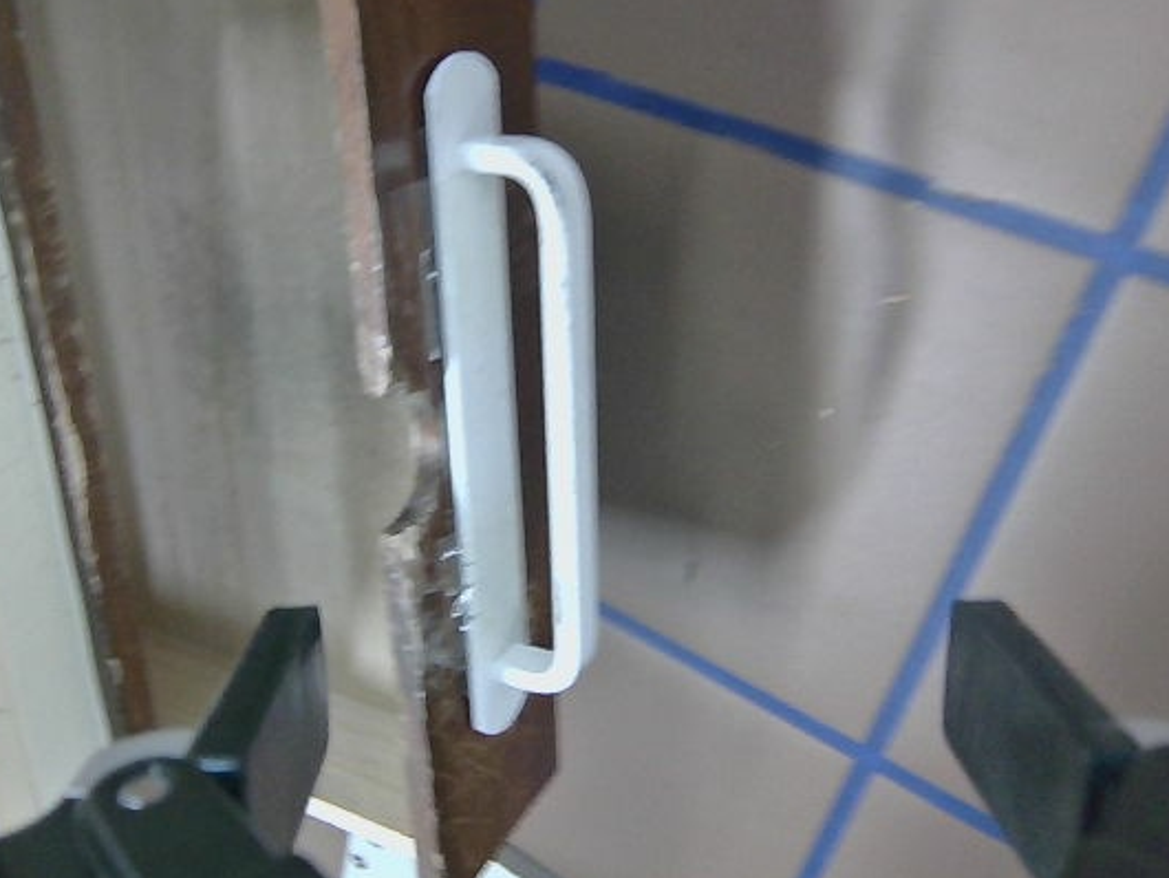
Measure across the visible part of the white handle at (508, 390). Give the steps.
Real span ≈ 3.8 cm
Edges: (444, 394), (591, 385)
Span in pixels = √((591 − 444)² + (394 − 385)²) = 147 px
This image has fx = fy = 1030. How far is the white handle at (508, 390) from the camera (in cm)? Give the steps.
Depth = focal length × real span ÷ span in pixels = 1030 × 3.8 ÷ 147 = 26.6 cm
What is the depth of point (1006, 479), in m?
0.373
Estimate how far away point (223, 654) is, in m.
0.459
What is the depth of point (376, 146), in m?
0.231
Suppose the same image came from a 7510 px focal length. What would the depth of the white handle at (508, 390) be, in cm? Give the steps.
Depth = focal length × real span ÷ span in pixels = 7510 × 3.8 ÷ 147 = 194.1 cm
